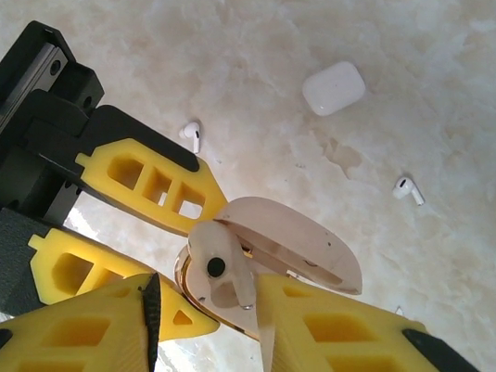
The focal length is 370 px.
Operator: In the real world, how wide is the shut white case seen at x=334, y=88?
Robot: ~5.9 centimetres
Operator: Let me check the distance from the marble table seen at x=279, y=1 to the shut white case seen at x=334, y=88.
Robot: ~12.3 centimetres
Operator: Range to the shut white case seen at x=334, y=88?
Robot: ~36.9 centimetres
